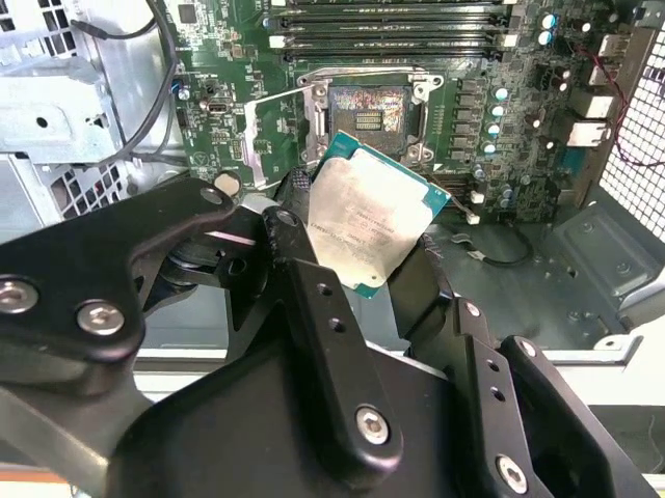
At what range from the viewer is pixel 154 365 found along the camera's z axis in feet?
0.798

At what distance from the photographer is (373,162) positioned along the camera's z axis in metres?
0.133

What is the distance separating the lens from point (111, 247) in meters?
0.073

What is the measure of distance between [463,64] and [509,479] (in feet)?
0.911

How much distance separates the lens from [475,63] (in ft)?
0.920

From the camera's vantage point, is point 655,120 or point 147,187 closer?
point 655,120

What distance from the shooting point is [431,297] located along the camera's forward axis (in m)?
0.127

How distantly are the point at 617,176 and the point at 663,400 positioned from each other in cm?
14.6

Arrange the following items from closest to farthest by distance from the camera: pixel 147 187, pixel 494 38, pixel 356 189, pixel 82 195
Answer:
pixel 356 189, pixel 494 38, pixel 82 195, pixel 147 187

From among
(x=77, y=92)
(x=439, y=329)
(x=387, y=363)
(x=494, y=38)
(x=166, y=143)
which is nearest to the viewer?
(x=387, y=363)

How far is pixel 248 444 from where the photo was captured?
5.8 centimetres

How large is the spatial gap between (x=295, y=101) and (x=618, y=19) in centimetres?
21.4

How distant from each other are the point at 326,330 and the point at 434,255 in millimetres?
75

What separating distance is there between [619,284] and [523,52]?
0.535 feet

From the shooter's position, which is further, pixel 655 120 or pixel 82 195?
pixel 82 195

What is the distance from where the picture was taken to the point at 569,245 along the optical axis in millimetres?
288

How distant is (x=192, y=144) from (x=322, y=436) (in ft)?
0.984

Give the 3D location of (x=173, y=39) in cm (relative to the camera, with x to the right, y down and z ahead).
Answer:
(-10.7, -14.1, 27.7)

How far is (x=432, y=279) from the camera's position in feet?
0.427

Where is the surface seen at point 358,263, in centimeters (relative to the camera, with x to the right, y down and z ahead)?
(1.0, 0.6, 15.1)

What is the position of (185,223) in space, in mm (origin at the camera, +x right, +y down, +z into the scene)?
(-31, -5, 89)

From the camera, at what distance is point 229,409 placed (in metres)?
0.061

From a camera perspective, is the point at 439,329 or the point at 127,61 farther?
the point at 127,61
